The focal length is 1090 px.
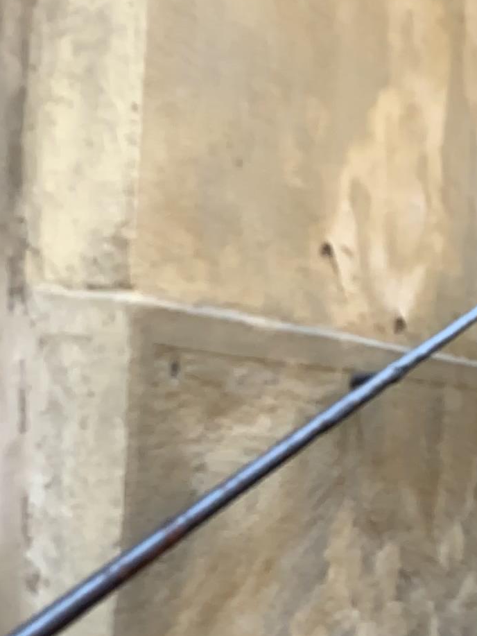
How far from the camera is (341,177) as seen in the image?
76.4 inches

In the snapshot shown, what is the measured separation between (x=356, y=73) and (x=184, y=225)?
28.1 inches

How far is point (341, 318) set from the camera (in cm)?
192

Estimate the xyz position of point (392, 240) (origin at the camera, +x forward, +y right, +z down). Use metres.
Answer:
(2.17, 0.31, -0.16)

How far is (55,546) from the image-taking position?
1309 mm

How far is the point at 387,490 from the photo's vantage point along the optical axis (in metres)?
2.07

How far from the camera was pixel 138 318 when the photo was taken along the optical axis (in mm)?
1324

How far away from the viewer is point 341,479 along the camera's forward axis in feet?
6.16

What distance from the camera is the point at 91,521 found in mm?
1285

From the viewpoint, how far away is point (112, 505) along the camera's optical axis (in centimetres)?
128

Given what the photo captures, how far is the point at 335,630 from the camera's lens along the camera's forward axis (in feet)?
6.03

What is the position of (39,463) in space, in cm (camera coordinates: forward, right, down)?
(133, -24, 18)

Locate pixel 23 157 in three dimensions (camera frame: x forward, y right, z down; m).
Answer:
(1.40, -0.28, -0.21)
